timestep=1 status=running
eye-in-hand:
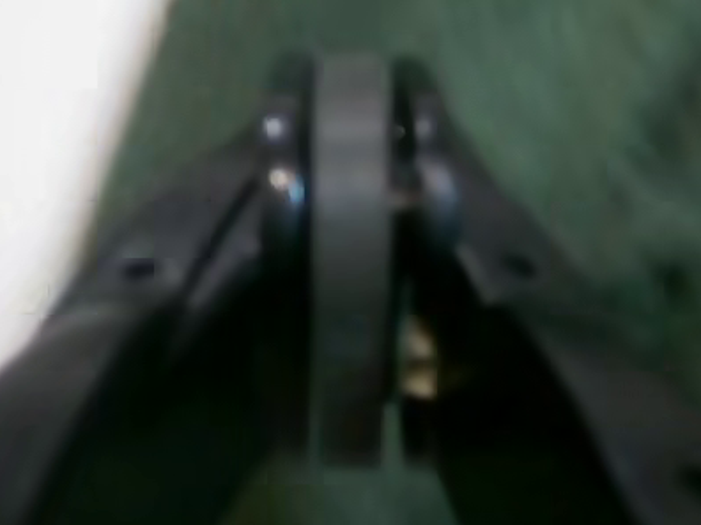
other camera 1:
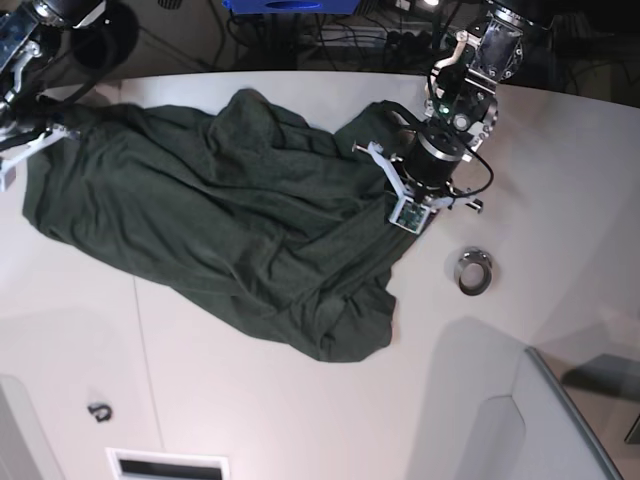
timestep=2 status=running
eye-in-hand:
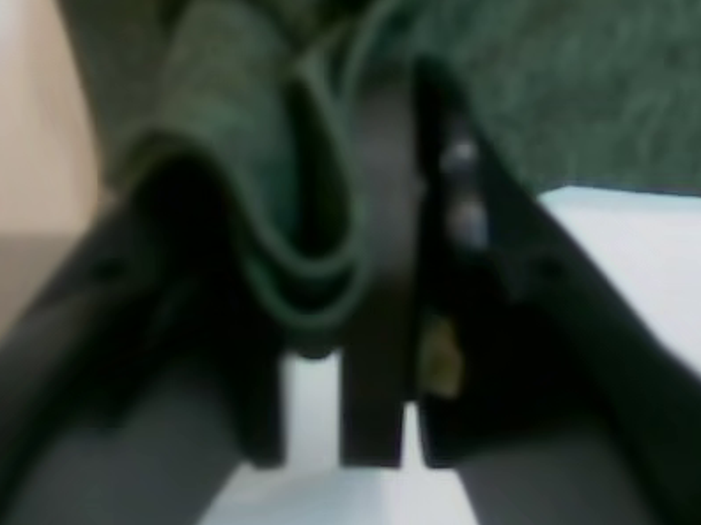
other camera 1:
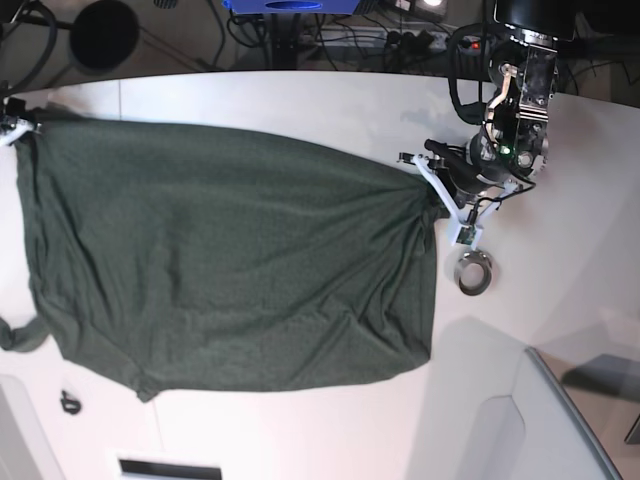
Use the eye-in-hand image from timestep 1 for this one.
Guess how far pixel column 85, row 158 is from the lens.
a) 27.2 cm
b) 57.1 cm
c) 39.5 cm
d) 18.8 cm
d) 18.8 cm
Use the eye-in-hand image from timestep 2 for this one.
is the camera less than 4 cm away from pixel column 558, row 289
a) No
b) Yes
a) No
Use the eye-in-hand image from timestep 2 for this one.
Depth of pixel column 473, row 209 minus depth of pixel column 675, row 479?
3.1 cm.
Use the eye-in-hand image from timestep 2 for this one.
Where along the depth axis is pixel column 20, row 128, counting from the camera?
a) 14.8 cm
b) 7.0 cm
a) 14.8 cm
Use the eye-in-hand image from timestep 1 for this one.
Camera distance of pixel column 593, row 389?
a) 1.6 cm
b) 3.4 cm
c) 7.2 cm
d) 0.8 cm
c) 7.2 cm
